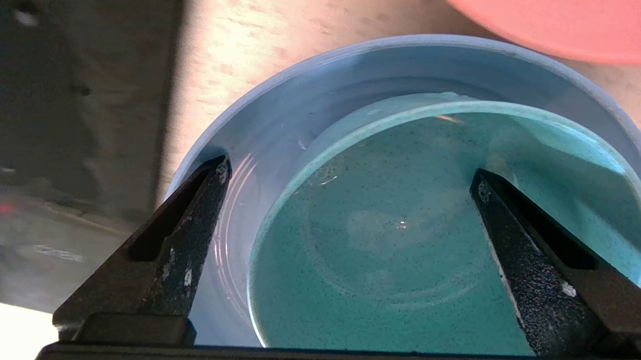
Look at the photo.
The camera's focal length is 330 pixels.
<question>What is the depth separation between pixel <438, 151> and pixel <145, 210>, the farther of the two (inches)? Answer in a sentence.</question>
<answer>Depth-wise, pixel <145, 210> exceeds pixel <438, 151> by 0.9 inches.</answer>
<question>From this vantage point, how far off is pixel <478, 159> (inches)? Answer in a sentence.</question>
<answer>The z-distance from the camera to pixel <478, 159> is 5.2 inches.</answer>
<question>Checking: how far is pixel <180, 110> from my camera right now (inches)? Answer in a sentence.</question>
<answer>The distance between the lens and pixel <180, 110> is 5.3 inches.</answer>
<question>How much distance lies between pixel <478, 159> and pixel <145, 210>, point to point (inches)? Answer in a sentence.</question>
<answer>Between pixel <478, 159> and pixel <145, 210>, the distance is 6.0 inches.</answer>
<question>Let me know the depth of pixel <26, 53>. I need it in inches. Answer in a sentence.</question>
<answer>Seen from the camera, pixel <26, 53> lies at a depth of 4.9 inches.</answer>
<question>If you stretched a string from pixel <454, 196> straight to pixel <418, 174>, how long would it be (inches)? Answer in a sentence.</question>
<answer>The straight-line distance between pixel <454, 196> and pixel <418, 174> is 0.8 inches.</answer>
